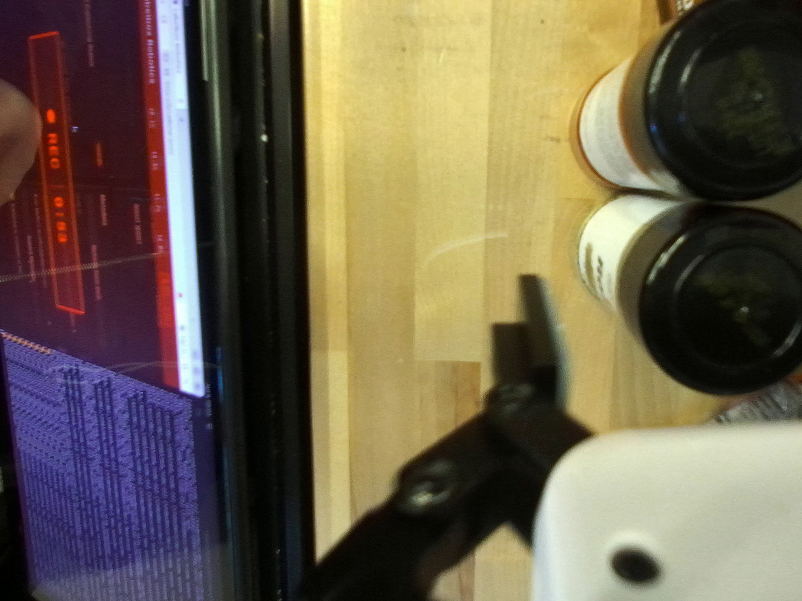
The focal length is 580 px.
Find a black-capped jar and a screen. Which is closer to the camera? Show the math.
Black-capped jar: at (729, 296), depth ≈ 13.3 cm
Screen: at (104, 446), depth ≈ 28.0 cm
Compare the depths: 13.3 < 28.0
Closer to the camera: black-capped jar
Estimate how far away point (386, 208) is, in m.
0.23
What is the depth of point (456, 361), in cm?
24.7
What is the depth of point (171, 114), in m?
0.22
